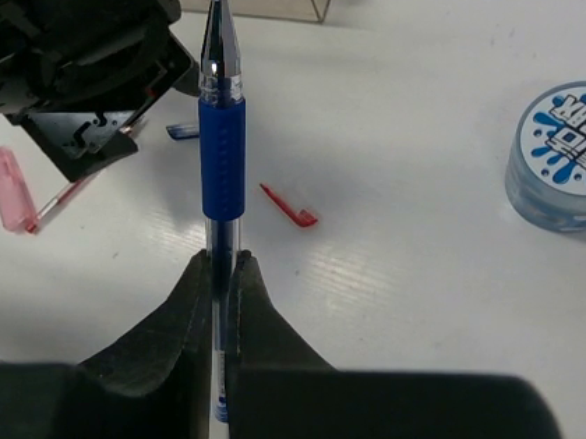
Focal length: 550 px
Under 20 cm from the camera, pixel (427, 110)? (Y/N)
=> N
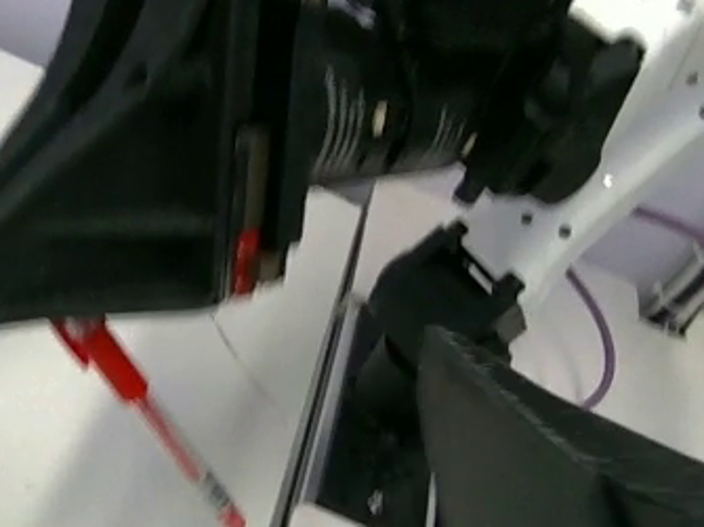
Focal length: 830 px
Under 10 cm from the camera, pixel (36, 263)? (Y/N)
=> N
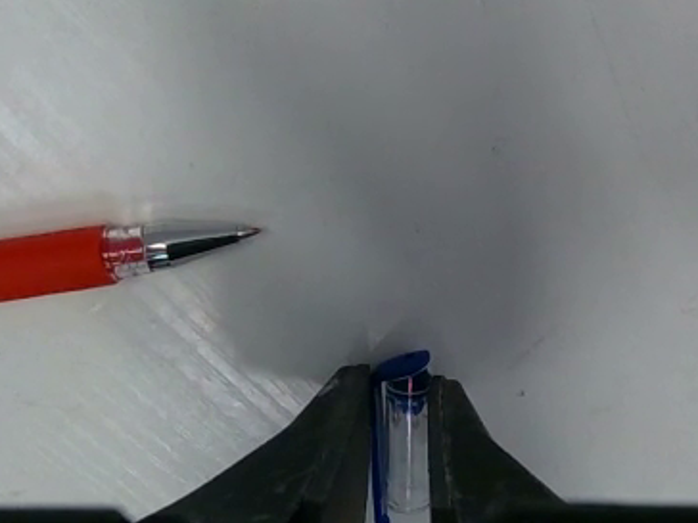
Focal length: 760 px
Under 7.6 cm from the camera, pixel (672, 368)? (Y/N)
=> N
